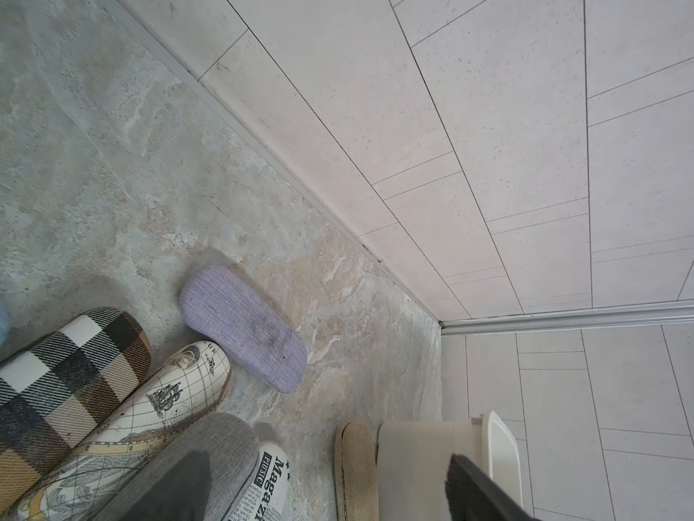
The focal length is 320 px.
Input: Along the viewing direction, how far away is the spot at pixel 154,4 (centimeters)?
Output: 30.3 centimeters
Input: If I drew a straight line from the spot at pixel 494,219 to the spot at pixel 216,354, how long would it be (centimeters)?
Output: 44.3 centimeters
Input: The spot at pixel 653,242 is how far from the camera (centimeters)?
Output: 51.1 centimeters
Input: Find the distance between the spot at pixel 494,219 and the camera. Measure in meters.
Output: 0.509 meters
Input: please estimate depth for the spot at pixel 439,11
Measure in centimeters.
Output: 29.5 centimeters
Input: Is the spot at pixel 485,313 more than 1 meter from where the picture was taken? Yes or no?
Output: No
